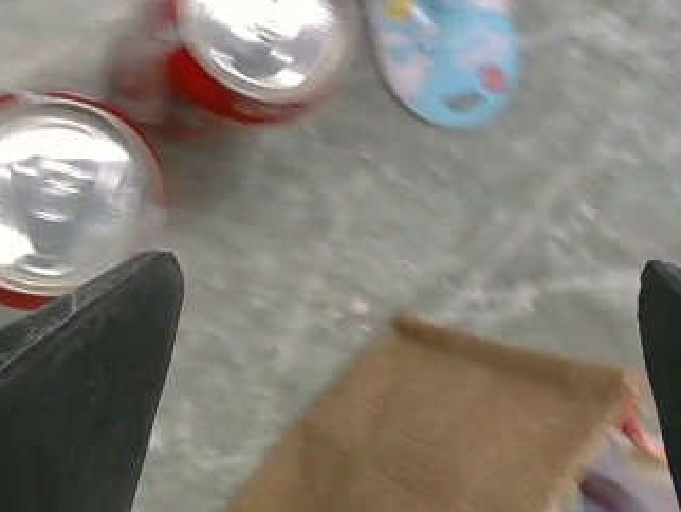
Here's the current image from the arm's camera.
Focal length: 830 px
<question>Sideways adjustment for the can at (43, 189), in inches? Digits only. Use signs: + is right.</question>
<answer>-4.1</answer>
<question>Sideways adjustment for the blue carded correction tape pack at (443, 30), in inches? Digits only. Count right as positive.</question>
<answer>0.4</answer>
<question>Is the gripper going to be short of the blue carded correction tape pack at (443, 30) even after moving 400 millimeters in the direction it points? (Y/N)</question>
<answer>N</answer>
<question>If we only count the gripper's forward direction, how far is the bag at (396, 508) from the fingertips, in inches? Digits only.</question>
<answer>0.4</answer>
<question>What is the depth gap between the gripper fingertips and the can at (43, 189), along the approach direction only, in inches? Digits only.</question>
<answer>2.3</answer>
